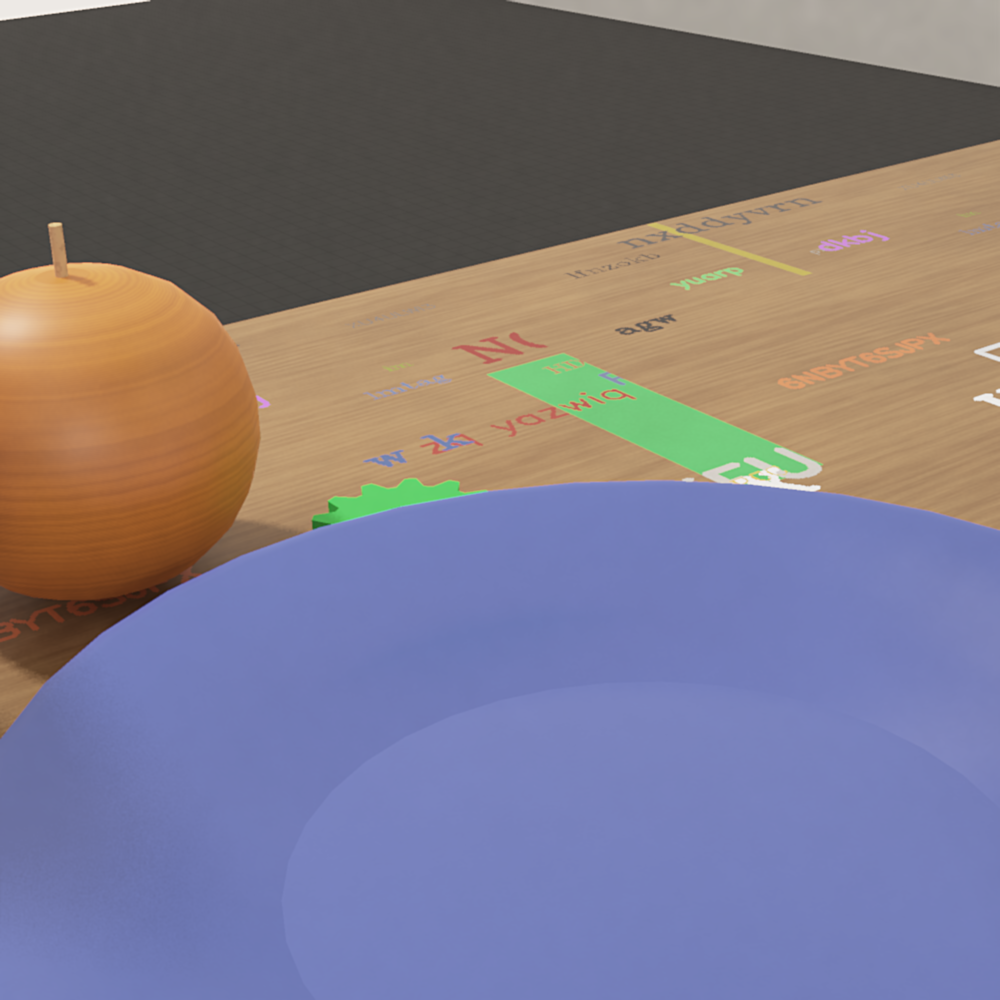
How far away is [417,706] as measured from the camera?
1.040 feet

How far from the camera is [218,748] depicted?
0.29m

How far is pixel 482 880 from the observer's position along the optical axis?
274mm

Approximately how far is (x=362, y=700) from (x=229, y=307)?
2.24 metres

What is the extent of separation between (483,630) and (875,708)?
7.1cm

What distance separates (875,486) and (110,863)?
211 millimetres

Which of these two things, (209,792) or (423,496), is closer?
(209,792)

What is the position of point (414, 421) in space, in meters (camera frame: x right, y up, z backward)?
(-0.021, 0.019, -0.453)

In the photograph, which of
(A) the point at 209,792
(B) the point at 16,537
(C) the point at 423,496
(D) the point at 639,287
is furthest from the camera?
(D) the point at 639,287

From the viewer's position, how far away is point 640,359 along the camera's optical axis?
0.49 m

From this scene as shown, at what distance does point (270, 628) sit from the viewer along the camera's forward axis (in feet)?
1.05

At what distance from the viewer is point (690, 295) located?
53.7 centimetres

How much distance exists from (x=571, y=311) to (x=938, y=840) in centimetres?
27.3

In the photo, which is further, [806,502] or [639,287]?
[639,287]

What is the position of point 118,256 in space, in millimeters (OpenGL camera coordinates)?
(-574, 366, -2746)

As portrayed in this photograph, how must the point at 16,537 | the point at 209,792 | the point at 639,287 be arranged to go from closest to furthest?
the point at 209,792 → the point at 16,537 → the point at 639,287

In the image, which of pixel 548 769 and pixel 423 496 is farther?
pixel 423 496

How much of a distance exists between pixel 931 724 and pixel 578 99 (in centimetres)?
344.9

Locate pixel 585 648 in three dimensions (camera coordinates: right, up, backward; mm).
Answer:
(15, -27, -331)

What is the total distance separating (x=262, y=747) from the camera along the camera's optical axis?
0.30 m

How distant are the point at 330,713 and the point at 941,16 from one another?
3665mm

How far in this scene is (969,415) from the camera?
1.463 ft

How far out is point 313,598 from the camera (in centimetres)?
32.7
